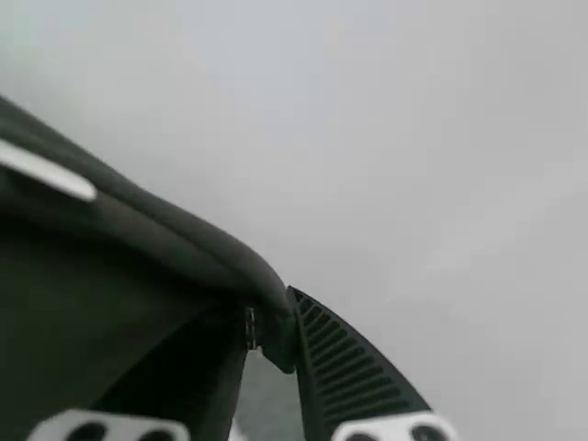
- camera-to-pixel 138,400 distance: 0.081 meters
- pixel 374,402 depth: 0.085 meters
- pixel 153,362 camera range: 0.092 meters
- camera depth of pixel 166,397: 0.083 meters
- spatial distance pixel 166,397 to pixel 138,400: 0.005 meters
